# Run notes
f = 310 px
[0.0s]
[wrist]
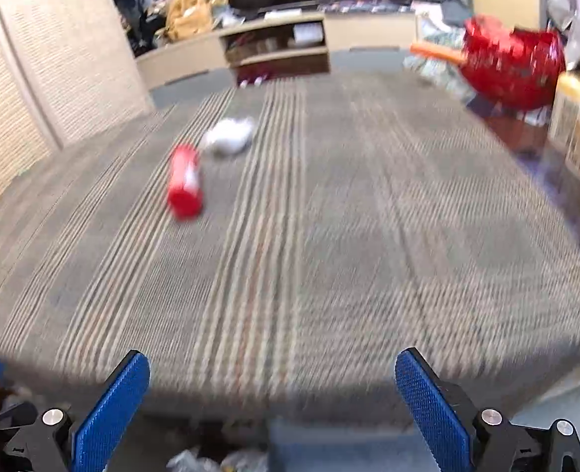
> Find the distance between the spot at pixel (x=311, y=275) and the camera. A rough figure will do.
Approximately 189 millimeters
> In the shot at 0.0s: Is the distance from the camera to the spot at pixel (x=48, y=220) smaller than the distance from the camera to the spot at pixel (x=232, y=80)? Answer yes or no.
Yes
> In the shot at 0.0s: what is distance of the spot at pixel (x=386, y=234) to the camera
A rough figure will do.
Approximately 204 millimeters
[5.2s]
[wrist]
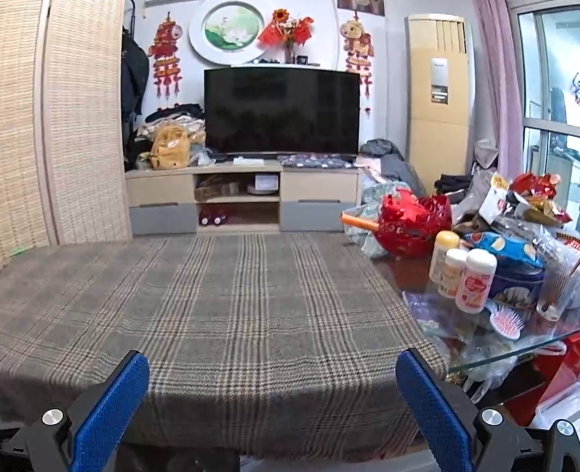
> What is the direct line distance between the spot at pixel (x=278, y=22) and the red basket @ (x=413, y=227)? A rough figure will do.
Approximately 1967 millimeters
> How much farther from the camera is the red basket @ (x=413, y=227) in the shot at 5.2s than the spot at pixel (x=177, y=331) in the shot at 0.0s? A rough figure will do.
460 millimeters
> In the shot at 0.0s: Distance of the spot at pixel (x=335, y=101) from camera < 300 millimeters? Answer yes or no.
No
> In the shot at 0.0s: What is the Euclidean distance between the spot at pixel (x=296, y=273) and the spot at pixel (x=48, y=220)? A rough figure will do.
Approximately 361 millimeters
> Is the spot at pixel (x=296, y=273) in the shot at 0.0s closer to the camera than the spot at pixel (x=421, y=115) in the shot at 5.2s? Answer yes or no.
Yes
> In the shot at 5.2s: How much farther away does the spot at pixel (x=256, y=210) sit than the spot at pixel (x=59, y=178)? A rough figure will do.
Approximately 1100 millimeters
